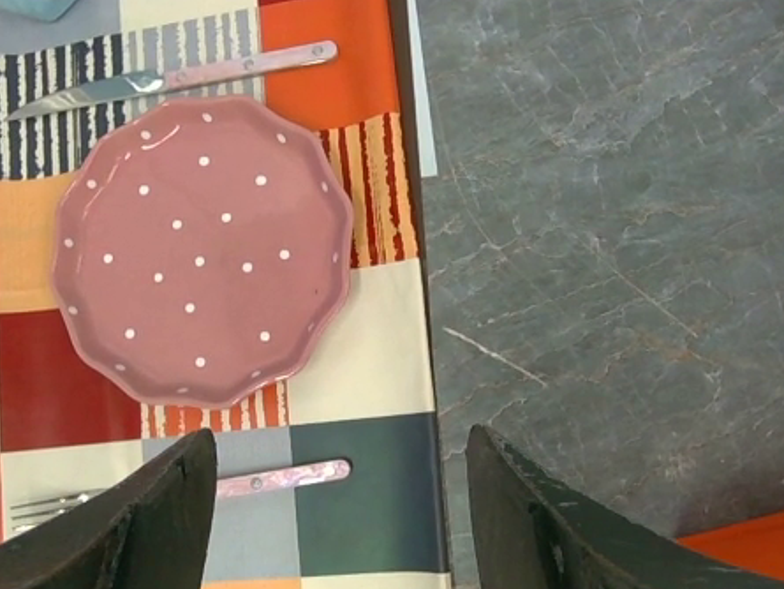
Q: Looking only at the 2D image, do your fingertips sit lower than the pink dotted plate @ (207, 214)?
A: yes
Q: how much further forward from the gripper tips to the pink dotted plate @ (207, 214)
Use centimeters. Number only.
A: 26.9
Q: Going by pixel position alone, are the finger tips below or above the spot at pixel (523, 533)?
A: above
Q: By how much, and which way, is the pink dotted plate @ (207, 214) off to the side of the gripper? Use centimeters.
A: left: 8.8
